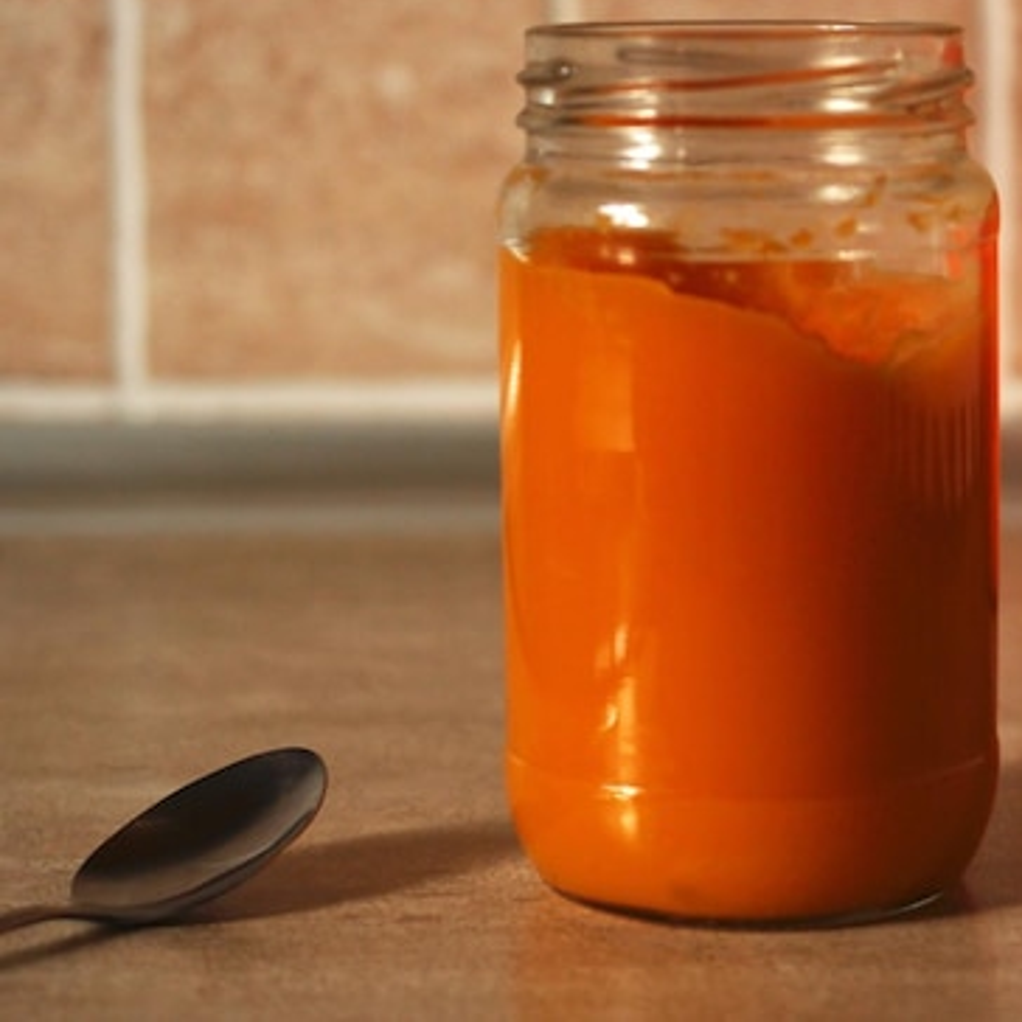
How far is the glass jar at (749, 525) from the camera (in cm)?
66.3
